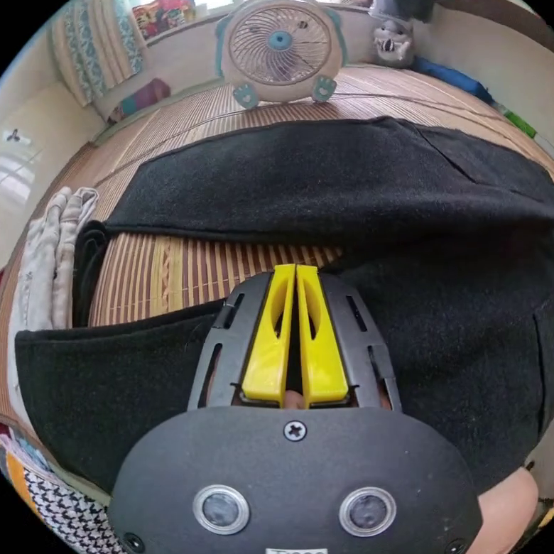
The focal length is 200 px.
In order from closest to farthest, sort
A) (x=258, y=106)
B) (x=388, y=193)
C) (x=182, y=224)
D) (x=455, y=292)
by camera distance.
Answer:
(x=455, y=292) < (x=388, y=193) < (x=182, y=224) < (x=258, y=106)

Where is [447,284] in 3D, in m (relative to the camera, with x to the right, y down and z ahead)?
(0.176, 0.008, 0.160)

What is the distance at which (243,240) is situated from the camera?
0.220 meters

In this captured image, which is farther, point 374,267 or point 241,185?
point 241,185

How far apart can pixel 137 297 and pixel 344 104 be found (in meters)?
0.610

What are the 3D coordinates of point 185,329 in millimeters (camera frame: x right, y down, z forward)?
(-95, 53, 192)

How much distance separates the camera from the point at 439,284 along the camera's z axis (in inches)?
6.39

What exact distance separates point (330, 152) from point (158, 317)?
12.95 inches

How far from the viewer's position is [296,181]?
250 millimetres

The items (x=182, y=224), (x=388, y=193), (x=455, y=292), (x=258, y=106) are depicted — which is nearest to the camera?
(x=455, y=292)

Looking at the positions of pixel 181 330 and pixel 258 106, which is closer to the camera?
pixel 181 330

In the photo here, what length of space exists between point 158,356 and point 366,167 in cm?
35.6

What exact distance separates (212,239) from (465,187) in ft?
1.215

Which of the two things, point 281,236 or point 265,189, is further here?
point 265,189

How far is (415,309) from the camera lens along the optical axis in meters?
0.160

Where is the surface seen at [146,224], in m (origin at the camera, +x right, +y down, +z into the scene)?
(-0.201, -0.079, 0.267)

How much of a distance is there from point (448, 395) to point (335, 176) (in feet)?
0.950

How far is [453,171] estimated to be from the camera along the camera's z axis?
0.704ft

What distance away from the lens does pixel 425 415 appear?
123 mm

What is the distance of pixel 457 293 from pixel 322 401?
0.198 meters

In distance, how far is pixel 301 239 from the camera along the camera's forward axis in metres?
0.207

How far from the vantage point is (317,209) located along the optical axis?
8.46 inches

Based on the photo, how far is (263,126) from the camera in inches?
13.56
